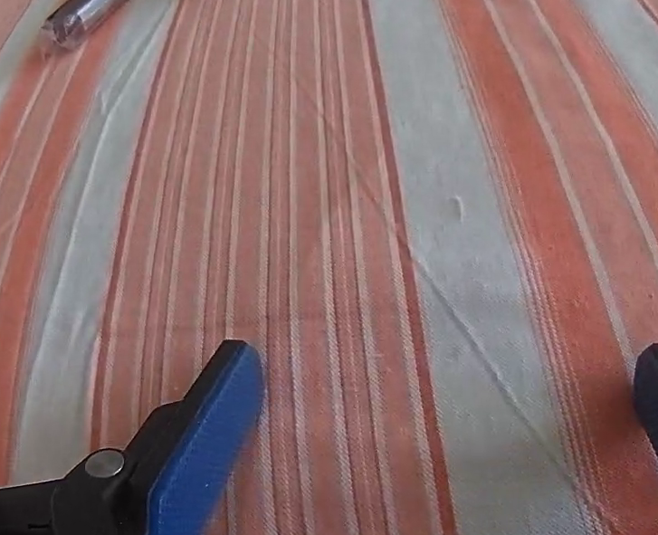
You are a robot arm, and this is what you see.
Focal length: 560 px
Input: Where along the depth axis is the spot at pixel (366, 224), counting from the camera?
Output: 0.144 meters or so.
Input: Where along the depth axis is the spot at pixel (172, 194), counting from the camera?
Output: 0.162 meters or so.
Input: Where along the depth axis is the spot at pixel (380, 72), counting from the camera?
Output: 0.174 meters or so.
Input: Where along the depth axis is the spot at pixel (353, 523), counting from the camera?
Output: 0.107 meters or so.
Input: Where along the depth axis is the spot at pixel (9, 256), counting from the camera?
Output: 0.162 meters or so.
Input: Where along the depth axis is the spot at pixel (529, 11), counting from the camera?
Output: 0.181 meters or so.
